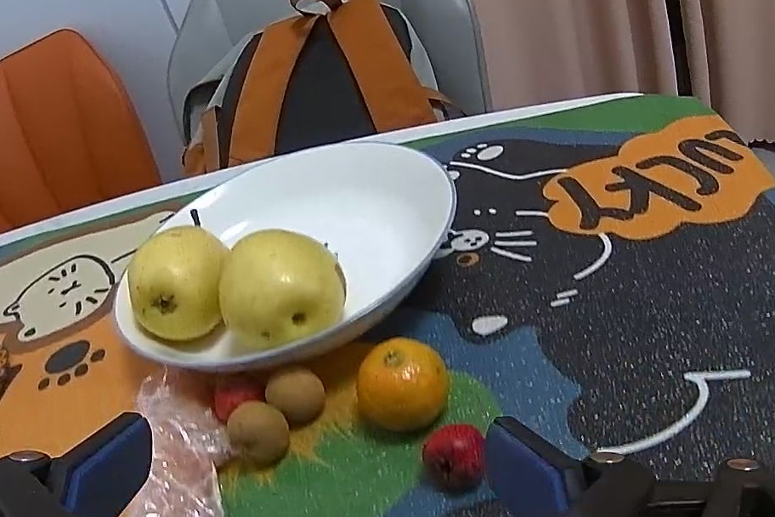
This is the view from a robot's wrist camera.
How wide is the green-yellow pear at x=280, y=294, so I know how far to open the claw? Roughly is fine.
2 in
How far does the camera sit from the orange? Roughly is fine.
10 in
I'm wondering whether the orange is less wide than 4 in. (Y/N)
Y
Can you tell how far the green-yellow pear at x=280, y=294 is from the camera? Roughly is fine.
11 in
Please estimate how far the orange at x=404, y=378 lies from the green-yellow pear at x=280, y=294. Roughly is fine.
3 in
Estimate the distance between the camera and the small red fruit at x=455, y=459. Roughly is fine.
9 in
